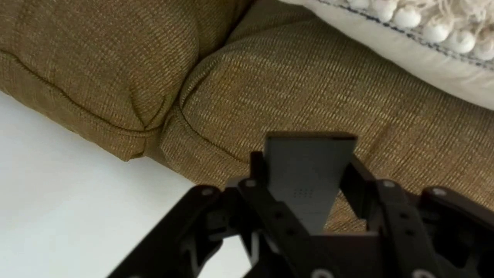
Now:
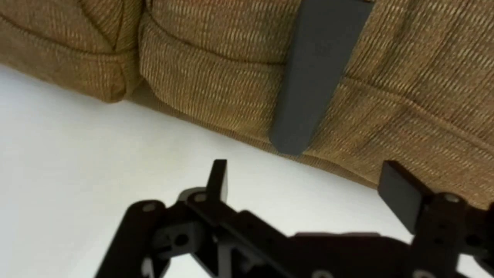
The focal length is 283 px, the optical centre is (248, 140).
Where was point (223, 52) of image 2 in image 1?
[232, 152]
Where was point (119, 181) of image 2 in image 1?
[113, 222]
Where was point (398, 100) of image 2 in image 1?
hidden
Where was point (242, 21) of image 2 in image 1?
[252, 135]
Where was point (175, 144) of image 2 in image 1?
[170, 196]
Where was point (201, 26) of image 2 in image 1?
[220, 131]
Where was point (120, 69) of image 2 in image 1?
[144, 141]
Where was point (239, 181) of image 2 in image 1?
hidden
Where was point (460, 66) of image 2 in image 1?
hidden
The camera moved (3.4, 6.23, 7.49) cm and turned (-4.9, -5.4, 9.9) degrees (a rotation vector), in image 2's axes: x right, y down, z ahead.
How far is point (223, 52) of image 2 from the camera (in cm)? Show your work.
Same point in image 1: (232, 152)
Lens distortion: small
Corrected for the turn = (232, 152) rotated by (4.9, 5.4, -9.9) degrees = (259, 128)
Parallax in y = 128 - 52 = 76 px
Pixels from centre = 128 - 140 = -12 px
Depth = (focal length * move down - pixels from centre * move ahead) / parallax = (283 * 6.23 - (-12) * 7.49) / 76 = (1763.09 - (-89.88)) / 76 = 1852.97 / 76 = 24.4 cm
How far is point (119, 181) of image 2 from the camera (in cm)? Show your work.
Same point in image 1: (113, 222)
Lens distortion: small
Corrected for the turn = (113, 222) rotated by (4.9, 5.4, -9.9) degrees = (160, 212)
Parallax in x = 160 - 119 = 41 px
Pixels from centre = 160 - 248 = -88 px
Depth = (focal length * move right - pixels from centre * move ahead) / parallax = (283 * 3.4 - (-88) * 7.49) / 41 = (962.2 - (-659.12)) / 41 = 1621.32 / 41 = 39.5 cm
